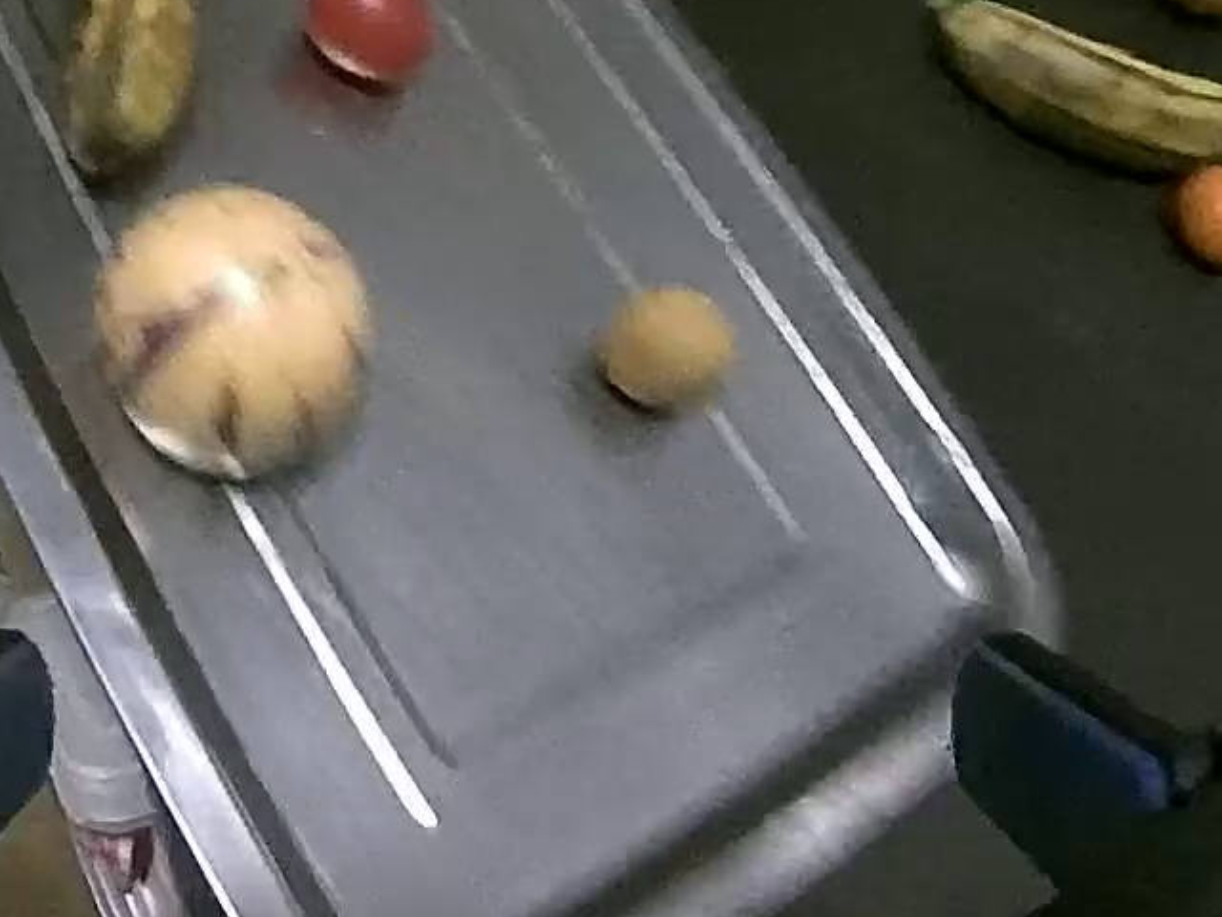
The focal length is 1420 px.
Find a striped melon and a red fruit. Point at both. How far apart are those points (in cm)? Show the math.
Striped melon: pixel (233, 327), depth ~ 24.2 cm
Red fruit: pixel (371, 12), depth ~ 32.7 cm
Gap in the image plane ~ 7.4 cm
Depth gap = 32.7 - 24.2 = 8.5 cm
Straight-line distance = sqrt(gap in the image plane**2 + depth gap**2) = sqrt(7.4**2 + 8.5**2) = 11.3 cm
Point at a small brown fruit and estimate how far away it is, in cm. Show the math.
Pixel: (667, 346)
Edge pixels: (626, 406), (706, 297)
Span in the image = sqrt((706 - 626)**2 + (406 - 297)**2) = 135 px
True span ~ 3.0 cm
Depth = focal length * true span / span in the image = 1420 * 3.0 / 135 = 31.6 cm
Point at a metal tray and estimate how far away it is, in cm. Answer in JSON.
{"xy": [682, 623], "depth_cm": 29.4}
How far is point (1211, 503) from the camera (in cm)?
37.7
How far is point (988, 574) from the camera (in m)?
0.321
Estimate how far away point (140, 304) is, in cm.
24.4
